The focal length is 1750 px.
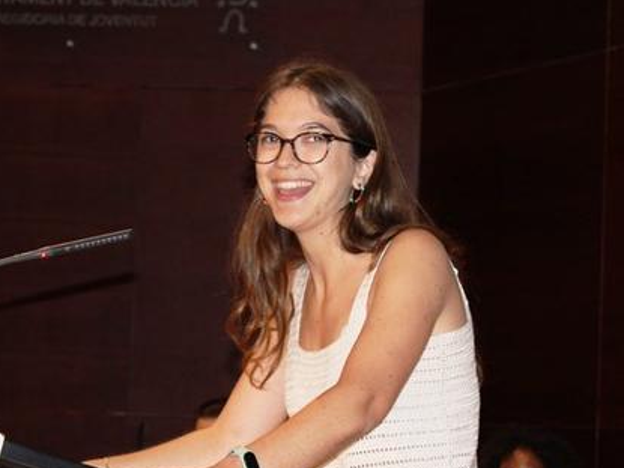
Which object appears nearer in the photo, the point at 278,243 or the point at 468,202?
the point at 278,243

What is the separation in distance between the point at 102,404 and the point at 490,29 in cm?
206

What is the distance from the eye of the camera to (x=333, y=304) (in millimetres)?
2484

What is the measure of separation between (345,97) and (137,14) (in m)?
4.53

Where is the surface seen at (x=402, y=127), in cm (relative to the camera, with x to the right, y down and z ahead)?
(35, -42, 685)

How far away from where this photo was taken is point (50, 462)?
1.74 meters

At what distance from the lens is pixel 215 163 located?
6.88 metres

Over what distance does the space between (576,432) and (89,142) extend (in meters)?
2.31

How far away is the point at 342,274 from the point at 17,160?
4565 mm

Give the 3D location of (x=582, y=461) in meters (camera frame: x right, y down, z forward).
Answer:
(0.86, 0.72, 5.62)

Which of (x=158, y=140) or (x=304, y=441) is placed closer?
(x=304, y=441)

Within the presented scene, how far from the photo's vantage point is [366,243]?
2456 mm

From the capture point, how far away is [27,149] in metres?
6.88

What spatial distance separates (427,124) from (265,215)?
13.7 feet

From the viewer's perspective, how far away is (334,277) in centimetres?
250

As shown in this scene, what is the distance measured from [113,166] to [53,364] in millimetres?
813

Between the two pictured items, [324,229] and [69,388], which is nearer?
[324,229]

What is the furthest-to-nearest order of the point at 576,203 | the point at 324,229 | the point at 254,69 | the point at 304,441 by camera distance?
the point at 254,69
the point at 576,203
the point at 324,229
the point at 304,441

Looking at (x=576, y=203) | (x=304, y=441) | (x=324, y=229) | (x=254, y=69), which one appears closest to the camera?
(x=304, y=441)

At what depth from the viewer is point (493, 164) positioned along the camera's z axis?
20.7 ft

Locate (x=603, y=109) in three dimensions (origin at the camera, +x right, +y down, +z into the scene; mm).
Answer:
(946, -405, 5724)

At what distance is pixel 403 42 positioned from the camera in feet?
22.6

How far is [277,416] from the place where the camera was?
2707mm
